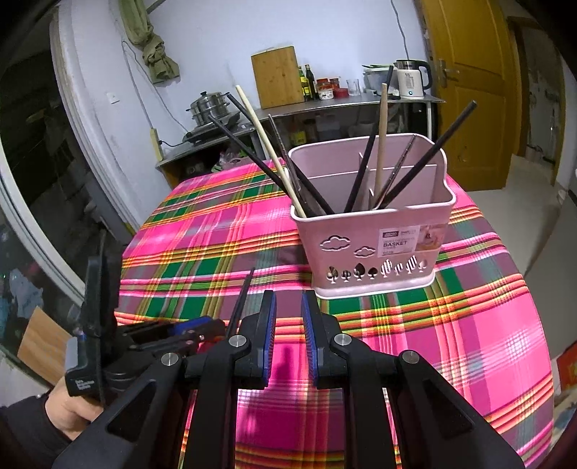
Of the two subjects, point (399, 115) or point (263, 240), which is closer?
point (263, 240)

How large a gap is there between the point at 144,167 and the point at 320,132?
1210mm

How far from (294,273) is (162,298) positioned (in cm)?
21.5

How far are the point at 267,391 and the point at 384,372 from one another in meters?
0.158

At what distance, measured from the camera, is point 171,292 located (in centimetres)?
31.0

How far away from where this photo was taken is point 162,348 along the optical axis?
149 millimetres

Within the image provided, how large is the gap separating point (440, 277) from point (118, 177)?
4.888ft

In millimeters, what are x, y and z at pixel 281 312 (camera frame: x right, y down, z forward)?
(-6, 79, 243)

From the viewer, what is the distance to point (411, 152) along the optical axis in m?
0.204

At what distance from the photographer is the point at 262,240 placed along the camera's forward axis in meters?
0.343

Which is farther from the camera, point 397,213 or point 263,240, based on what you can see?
point 263,240

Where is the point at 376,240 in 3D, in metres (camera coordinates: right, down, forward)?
(0.077, -0.002, 0.181)

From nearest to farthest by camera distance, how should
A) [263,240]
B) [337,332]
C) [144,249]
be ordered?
[337,332]
[263,240]
[144,249]

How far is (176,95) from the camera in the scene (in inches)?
51.92

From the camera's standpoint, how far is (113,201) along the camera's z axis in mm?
1120

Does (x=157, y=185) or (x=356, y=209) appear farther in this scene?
(x=157, y=185)

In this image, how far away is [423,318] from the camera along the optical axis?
0.615ft

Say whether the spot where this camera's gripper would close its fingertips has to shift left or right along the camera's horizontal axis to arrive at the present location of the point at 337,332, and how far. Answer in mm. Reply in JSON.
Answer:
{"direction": "right", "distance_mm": 20}

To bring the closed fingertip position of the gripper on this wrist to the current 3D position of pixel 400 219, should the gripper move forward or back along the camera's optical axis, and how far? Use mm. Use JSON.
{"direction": "forward", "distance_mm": 33}

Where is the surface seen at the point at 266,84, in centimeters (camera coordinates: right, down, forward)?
(-14.5, -110.3, 126.5)

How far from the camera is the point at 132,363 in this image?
0.114 meters

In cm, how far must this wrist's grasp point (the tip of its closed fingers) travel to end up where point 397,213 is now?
10.8

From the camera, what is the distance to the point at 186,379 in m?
0.063

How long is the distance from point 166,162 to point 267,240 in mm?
1301

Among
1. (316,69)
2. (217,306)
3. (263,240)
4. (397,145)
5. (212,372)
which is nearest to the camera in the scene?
(212,372)

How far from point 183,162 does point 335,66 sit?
4.232ft

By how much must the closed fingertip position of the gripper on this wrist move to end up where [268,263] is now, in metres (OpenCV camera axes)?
(-0.027, -0.008, 0.176)
